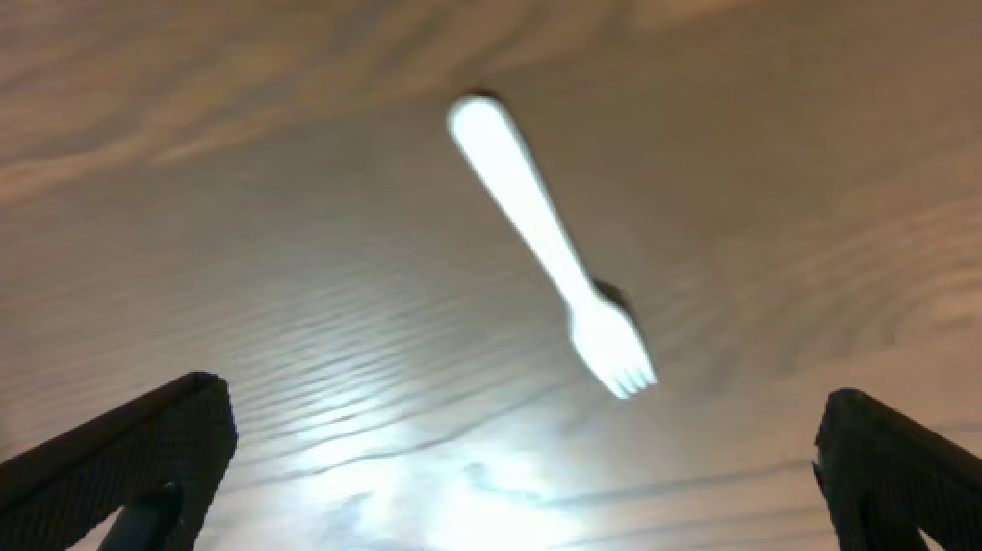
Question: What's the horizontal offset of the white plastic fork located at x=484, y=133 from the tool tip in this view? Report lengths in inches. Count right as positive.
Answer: -0.7

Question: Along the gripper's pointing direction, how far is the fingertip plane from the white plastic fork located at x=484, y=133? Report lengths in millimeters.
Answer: 194

